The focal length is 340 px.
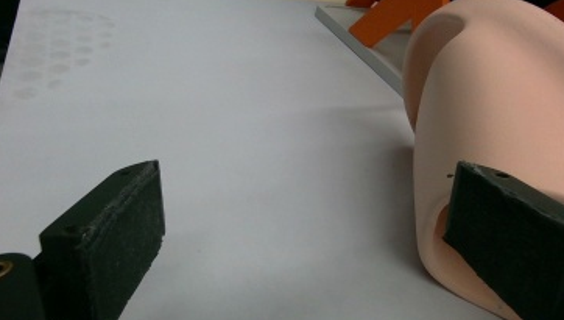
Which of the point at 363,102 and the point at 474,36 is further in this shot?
the point at 363,102

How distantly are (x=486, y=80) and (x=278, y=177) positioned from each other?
10.9 centimetres

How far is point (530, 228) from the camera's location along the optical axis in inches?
2.85

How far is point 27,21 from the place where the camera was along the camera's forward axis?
0.25 m

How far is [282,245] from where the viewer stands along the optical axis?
0.16m

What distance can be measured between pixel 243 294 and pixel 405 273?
0.08 m

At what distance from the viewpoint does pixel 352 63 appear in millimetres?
329

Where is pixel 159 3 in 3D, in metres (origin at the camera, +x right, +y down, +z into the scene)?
(-0.120, -0.153, 0.324)

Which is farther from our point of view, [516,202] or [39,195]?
[39,195]

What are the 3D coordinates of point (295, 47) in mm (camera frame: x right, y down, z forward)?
(13, -109, 325)

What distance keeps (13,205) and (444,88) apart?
0.638 ft

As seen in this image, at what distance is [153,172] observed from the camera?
0.09m

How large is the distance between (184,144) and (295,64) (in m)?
0.15

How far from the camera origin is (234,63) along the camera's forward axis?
27.1cm

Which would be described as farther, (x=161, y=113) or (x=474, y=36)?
(x=161, y=113)

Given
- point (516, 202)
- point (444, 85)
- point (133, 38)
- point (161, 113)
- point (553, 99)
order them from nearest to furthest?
1. point (516, 202)
2. point (553, 99)
3. point (444, 85)
4. point (161, 113)
5. point (133, 38)

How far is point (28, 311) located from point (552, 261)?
93 mm

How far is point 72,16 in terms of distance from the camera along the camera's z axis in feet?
0.87

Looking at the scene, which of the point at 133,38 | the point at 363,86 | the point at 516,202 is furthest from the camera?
the point at 363,86

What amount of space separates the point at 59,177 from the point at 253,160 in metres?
0.10

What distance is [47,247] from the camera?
60 millimetres

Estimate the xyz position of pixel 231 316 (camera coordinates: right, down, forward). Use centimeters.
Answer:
(-1.9, 5.9, 12.8)

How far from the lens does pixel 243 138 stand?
8.14 inches
